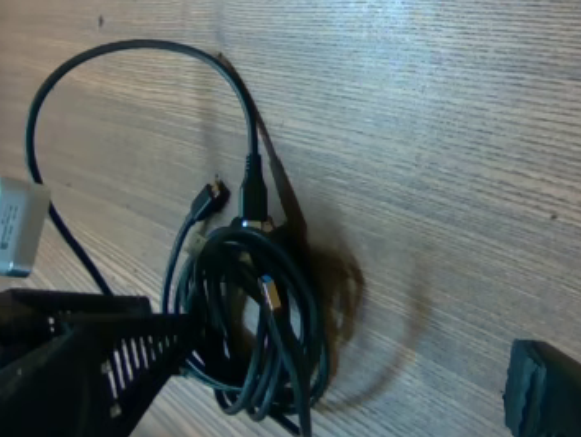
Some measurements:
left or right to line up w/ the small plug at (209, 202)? Should be left.
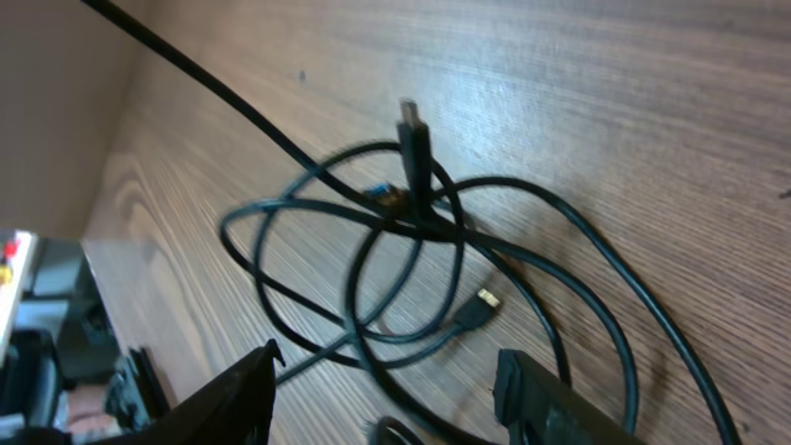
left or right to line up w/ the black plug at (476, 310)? Should be right.
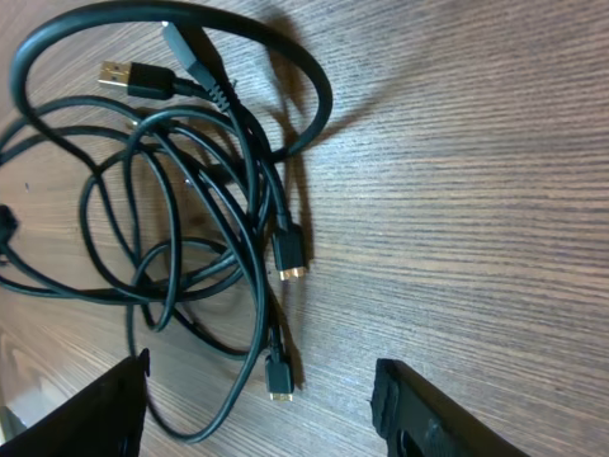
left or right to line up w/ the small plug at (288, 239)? Should be right.
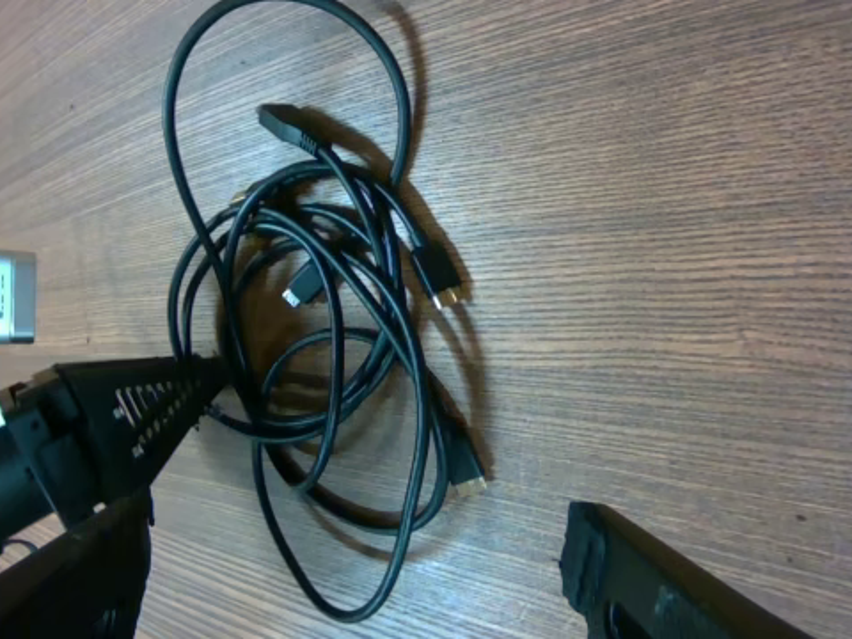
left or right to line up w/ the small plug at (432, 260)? Should be right.
